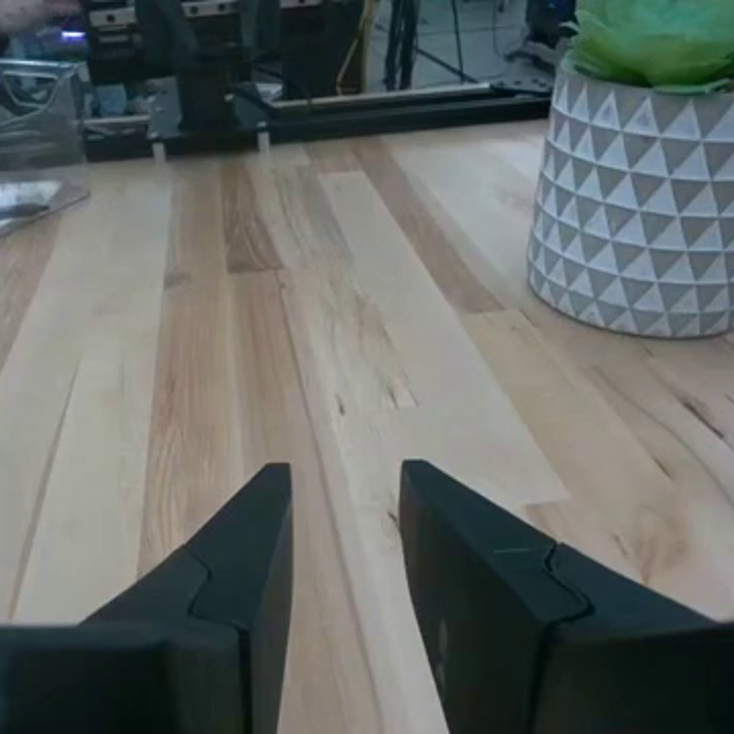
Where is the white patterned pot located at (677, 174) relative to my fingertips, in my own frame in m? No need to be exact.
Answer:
right: 0.17, up: 0.03, forward: 0.22
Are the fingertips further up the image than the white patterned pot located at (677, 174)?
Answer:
no
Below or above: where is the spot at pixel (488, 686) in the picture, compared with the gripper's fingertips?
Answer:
below
